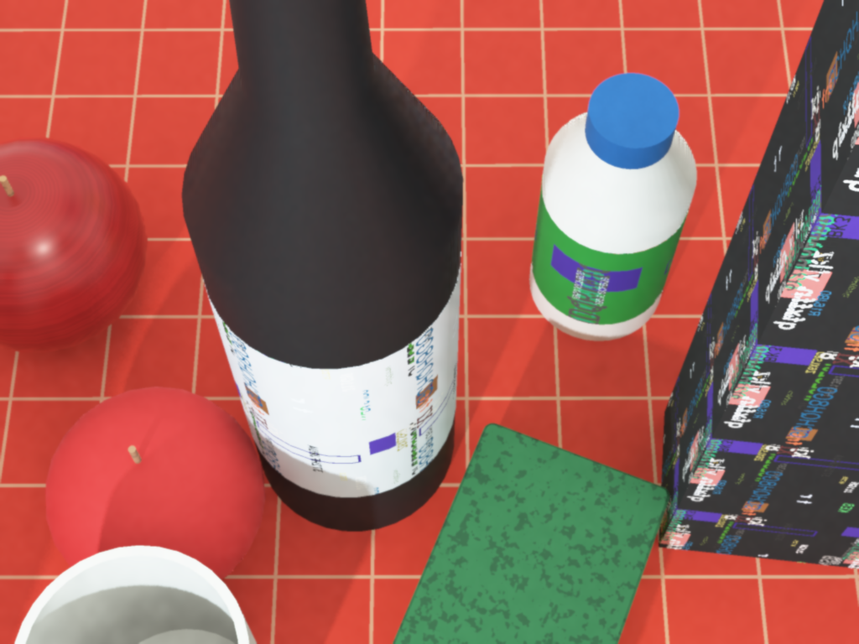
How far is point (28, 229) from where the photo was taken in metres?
0.504

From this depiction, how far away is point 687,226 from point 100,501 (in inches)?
10.53

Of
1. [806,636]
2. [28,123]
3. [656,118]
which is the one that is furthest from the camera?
[28,123]

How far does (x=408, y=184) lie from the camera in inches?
13.90

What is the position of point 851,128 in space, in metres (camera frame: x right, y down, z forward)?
(0.085, -0.039, 0.286)

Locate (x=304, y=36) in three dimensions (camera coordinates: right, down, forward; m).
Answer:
(-0.026, -0.060, 0.299)

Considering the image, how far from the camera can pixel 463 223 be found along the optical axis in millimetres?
590

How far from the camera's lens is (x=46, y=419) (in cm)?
55.2

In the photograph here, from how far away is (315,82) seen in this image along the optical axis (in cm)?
31.3

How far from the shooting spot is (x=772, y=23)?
63.5 centimetres

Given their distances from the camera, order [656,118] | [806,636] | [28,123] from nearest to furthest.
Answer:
[656,118], [806,636], [28,123]

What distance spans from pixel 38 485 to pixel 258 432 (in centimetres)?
11.4

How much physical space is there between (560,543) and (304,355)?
0.475ft

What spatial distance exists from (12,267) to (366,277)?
0.195 metres

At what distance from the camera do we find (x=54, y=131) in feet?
2.003

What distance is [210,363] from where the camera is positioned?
1.844 ft

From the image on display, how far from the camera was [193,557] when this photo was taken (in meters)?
0.472

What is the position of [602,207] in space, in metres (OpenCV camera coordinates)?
(0.059, -0.039, 0.485)

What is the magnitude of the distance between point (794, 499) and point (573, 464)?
0.079 metres

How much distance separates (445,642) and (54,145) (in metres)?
0.232

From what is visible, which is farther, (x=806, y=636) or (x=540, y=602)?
(x=806, y=636)

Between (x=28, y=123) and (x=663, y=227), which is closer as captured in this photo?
(x=663, y=227)
